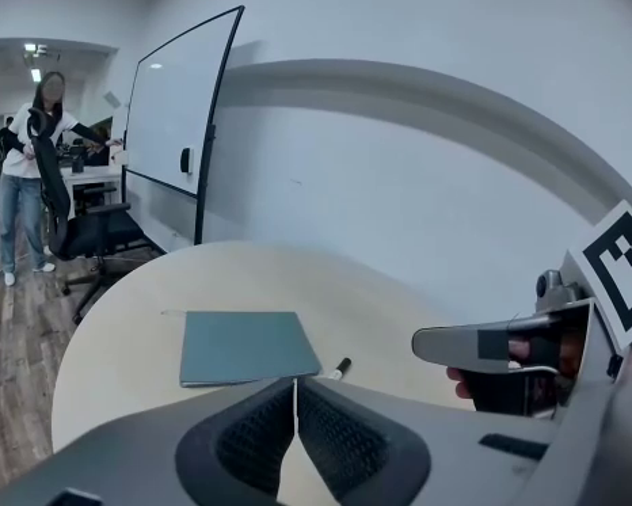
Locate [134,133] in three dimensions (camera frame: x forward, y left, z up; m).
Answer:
(1.081, 1.277, 0.925)

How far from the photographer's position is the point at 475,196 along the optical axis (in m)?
0.686

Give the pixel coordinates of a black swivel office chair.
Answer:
(101,234)

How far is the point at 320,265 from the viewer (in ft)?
2.510

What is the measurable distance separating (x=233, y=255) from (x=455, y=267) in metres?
0.836

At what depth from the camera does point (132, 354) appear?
8.68 inches

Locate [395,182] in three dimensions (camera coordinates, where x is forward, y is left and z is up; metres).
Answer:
(0.810, -0.323, 0.290)

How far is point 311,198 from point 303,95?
0.523 meters

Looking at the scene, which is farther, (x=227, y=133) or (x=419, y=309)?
(x=227, y=133)

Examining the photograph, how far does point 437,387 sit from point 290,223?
2.989 ft

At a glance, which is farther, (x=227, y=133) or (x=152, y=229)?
(x=152, y=229)

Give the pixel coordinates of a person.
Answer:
[30,179]

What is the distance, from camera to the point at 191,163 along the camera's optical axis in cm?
82.9

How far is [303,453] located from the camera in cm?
18.7

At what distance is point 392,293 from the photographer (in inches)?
28.36

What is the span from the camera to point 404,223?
82.1 centimetres

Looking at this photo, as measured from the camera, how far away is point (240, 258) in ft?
2.047

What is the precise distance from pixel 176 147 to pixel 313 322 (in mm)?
1081

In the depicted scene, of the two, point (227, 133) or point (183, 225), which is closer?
point (227, 133)
